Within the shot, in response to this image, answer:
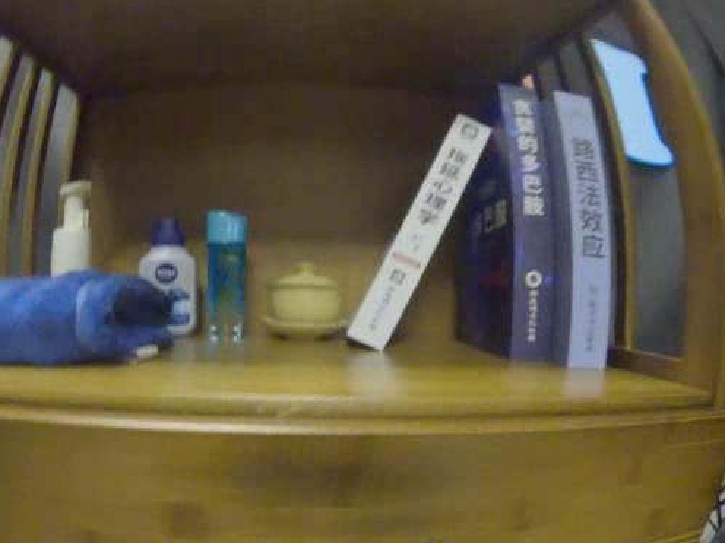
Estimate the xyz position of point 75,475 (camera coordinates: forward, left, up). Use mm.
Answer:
(162, 125, -96)

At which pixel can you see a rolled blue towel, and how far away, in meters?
[32,318], 0.226 meters

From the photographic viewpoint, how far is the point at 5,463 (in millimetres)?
157

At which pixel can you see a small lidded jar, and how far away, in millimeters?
(304, 299), 436 millimeters

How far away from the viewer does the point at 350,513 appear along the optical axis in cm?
17.8

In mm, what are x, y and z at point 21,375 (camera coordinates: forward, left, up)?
(210, 187, -56)

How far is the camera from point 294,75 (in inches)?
21.55

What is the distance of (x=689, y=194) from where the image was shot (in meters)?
0.26

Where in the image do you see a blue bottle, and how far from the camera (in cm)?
(225, 272), 45.2 cm

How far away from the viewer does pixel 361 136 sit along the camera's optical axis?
1.881ft

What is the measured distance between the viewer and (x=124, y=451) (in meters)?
0.17

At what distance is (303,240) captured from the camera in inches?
21.53

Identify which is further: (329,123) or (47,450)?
(329,123)

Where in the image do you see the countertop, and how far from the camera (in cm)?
[291, 386], 22.2 cm

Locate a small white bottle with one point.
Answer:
(167,276)

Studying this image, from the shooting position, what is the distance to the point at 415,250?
15.44 inches

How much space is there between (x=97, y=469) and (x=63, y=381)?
66mm

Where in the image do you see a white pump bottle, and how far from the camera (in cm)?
(69, 229), 41.9 cm

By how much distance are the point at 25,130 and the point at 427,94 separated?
1.555ft

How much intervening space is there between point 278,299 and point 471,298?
0.630 ft

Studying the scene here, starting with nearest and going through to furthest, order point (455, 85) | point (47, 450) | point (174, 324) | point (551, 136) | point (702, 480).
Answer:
point (47, 450) → point (702, 480) → point (551, 136) → point (174, 324) → point (455, 85)

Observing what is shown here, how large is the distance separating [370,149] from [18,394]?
0.49 meters

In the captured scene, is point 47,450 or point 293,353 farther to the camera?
point 293,353
